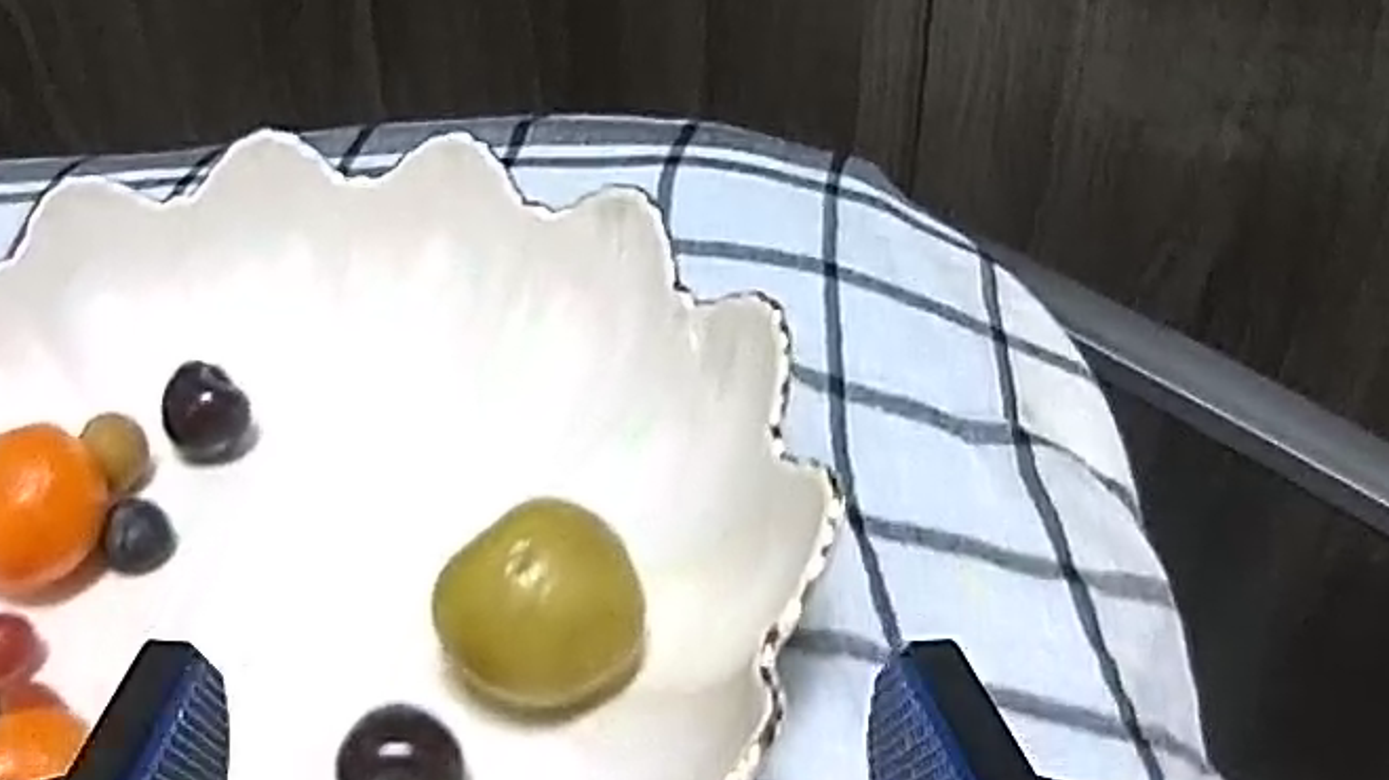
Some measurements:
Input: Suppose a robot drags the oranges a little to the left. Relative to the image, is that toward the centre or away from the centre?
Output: Away from the centre.
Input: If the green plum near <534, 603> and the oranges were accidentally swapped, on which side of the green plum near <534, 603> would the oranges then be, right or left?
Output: Right.
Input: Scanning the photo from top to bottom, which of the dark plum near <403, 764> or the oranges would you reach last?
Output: The dark plum.
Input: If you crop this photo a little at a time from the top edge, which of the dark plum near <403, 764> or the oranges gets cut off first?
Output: The oranges.
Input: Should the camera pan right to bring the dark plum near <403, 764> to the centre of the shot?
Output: No.
